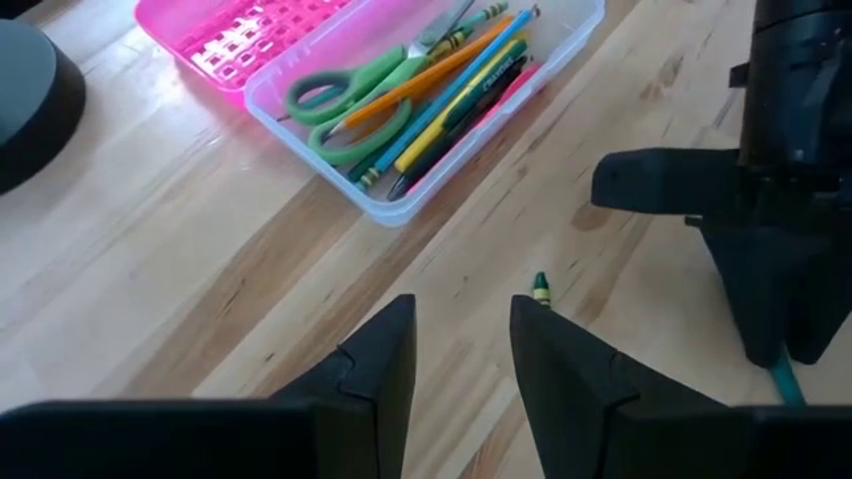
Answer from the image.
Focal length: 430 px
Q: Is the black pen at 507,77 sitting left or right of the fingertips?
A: Right
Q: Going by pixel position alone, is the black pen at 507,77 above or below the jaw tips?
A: Above
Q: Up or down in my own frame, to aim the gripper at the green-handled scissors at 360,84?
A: Up
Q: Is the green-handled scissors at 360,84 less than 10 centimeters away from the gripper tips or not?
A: No
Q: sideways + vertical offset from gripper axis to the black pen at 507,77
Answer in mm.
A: 43 millimeters to the right, 61 millimeters up
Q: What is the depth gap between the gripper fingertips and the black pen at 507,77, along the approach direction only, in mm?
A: Roughly 222 millimeters
